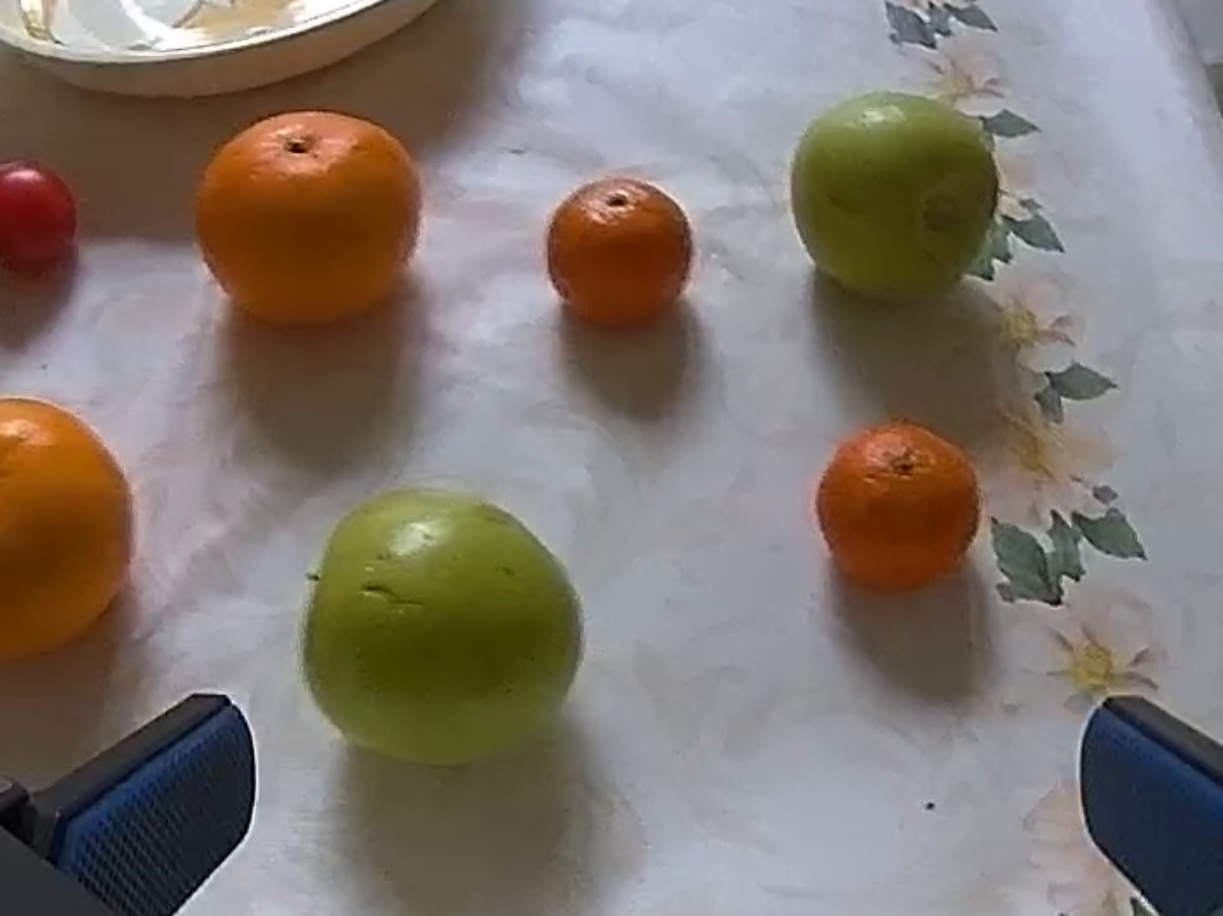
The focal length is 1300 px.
Tap the green apple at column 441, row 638 on its left side, camera view. Does the green apple end up closer or farther, relative to the orange at column 6, row 512?
1) closer 2) farther
=> 2) farther
If the orange at column 6, row 512 started tipping sideways toward the green apple, which side of the orange at column 6, row 512, right or left as the camera sees it, would need a brace?
1) left 2) right
=> 2) right
